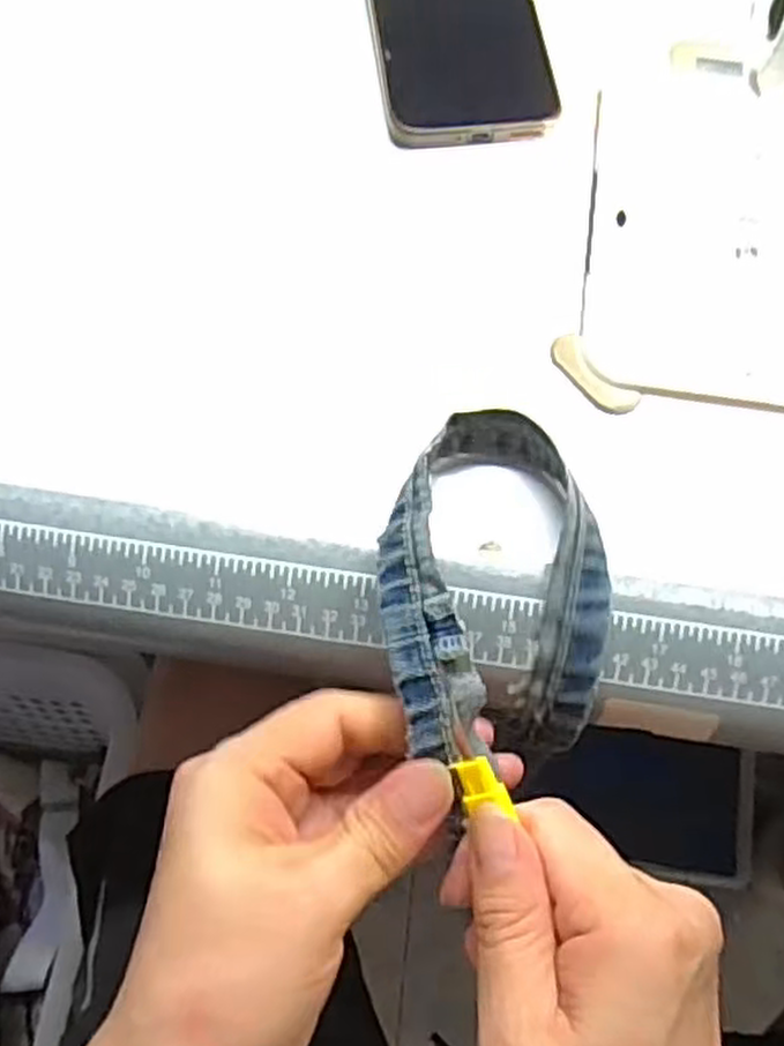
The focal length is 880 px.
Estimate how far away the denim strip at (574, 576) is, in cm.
28.9
